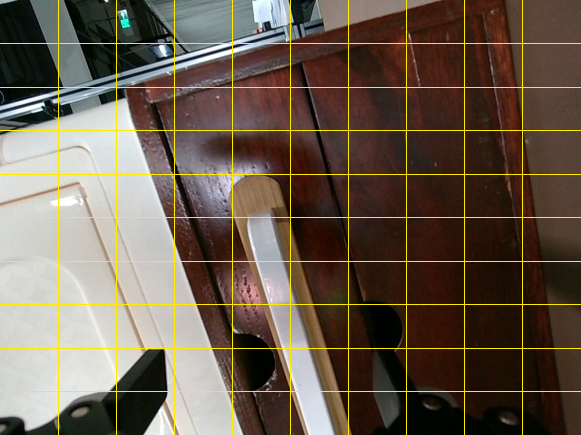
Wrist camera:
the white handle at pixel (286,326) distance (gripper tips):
17 mm
